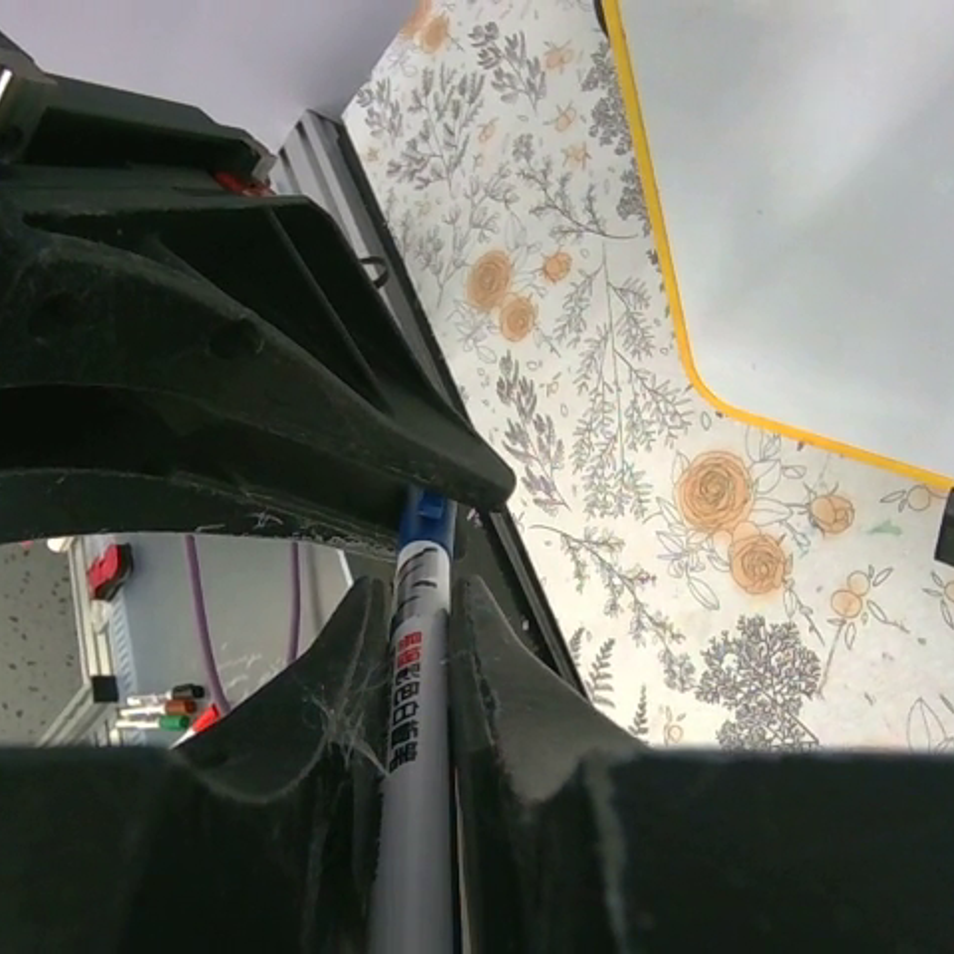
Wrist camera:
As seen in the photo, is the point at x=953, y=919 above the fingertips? no
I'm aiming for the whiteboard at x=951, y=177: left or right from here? right
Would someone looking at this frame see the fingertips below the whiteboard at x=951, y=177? yes
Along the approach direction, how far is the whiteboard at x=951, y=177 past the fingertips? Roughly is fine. about 14 centimetres
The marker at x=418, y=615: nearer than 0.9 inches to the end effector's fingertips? yes
